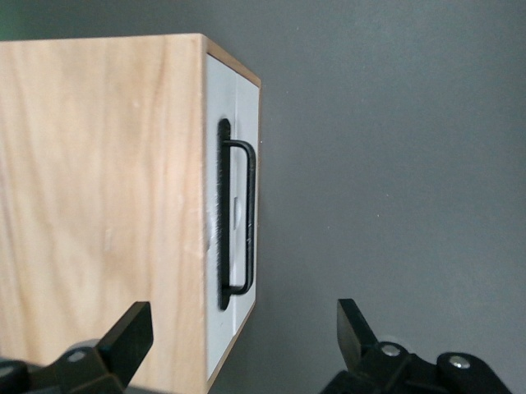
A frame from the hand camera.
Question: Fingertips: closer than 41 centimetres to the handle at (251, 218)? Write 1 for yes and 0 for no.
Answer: 1

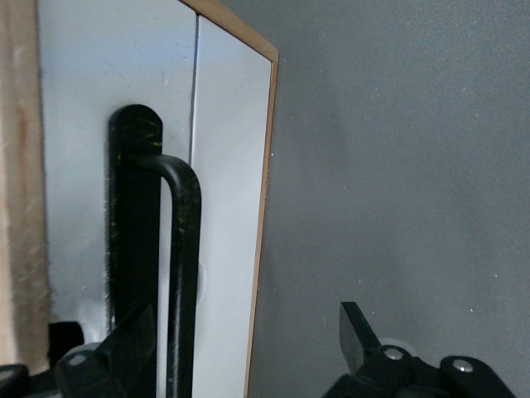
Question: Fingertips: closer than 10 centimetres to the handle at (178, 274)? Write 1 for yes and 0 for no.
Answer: 1

